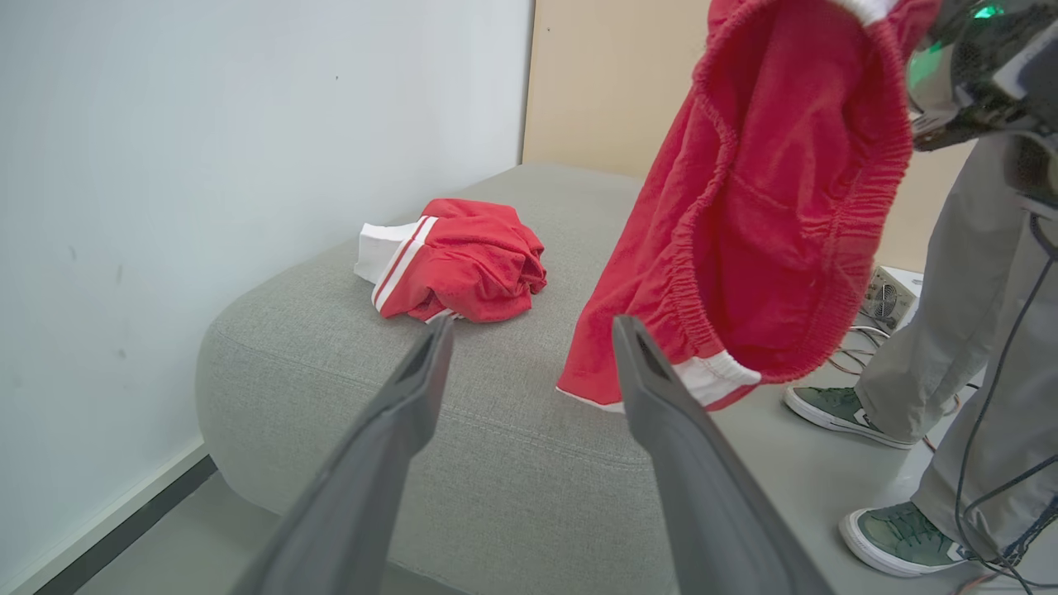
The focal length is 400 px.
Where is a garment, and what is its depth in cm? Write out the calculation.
Position in the image: (464, 271)
Opposite edges: (360, 258), (540, 261)
Size in the image = √((540 - 360)² + (261 - 258)²) = 180 px
True size ≈ 17.9 cm
Depth = focal length · true size / size in the image = 400 · 17.9 / 180 = 39.8 cm
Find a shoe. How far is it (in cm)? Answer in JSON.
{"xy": [828, 406], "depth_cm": 84.4}
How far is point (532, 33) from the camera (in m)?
1.214
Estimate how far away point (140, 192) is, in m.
0.421
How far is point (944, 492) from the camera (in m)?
0.567
